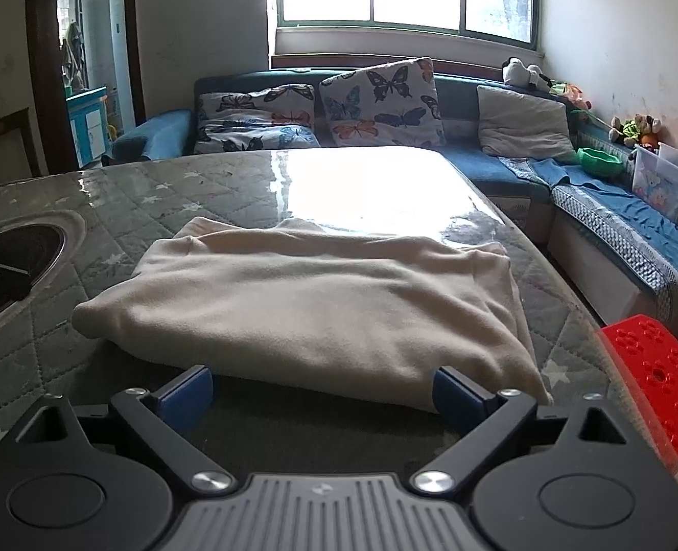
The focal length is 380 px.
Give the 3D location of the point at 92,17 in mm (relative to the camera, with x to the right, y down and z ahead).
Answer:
(-2740, -2958, 2872)

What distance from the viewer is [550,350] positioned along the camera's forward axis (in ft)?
0.75

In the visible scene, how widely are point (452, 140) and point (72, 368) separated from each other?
216.1cm

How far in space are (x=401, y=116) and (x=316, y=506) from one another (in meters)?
2.02

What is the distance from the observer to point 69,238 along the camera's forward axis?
36.1 cm

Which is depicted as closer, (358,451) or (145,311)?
(358,451)

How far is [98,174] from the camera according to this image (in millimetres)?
550

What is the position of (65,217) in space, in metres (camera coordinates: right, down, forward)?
(-0.362, -0.078, 0.406)

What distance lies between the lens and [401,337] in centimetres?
20.2

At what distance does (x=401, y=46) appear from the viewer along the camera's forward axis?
2389 mm

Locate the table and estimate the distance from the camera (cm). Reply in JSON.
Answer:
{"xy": [66, 334], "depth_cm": 22.7}

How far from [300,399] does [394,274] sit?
0.338 ft

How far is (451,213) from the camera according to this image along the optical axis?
1.311ft

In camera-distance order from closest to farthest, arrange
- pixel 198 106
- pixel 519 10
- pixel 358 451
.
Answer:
pixel 358 451
pixel 198 106
pixel 519 10

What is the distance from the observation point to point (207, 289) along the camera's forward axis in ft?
0.77

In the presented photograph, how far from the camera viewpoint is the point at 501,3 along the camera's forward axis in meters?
2.29

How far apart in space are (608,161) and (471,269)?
1.93 m

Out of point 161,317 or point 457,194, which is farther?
point 457,194
